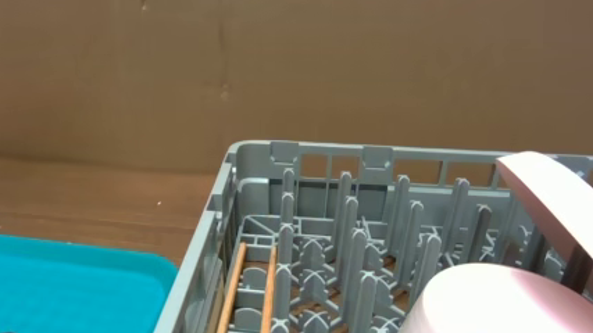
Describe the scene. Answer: A grey plastic dish rack with upright prongs stands on a brown surface in front of a plain brown wall. Two thin wooden sticks lean in its left side, and pale pink and white objects fill the lower right. Part of a bright turquoise object shows at the lower left.
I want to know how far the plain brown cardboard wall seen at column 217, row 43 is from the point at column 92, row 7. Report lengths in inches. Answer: 6.8 inches
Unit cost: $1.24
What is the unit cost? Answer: $1.24
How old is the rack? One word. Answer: Unknown
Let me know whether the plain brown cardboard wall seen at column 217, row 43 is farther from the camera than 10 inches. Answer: yes
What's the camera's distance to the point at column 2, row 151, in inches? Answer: 26.0 inches
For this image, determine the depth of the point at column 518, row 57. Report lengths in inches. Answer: 22.3 inches
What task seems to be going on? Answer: Loading or unloading a dish rack
